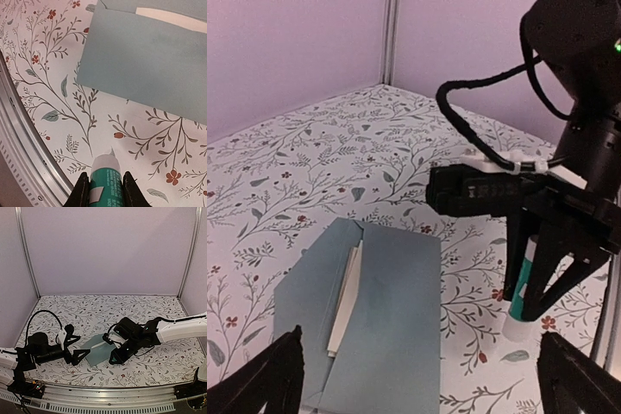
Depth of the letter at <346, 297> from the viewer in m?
That's 0.257 metres.
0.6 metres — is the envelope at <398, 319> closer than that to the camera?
Yep.
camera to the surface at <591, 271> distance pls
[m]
Somewhere near 0.184 metres.
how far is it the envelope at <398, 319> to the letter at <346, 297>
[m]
Roughly 0.051 metres.
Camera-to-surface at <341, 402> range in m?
0.187 metres, roughly.
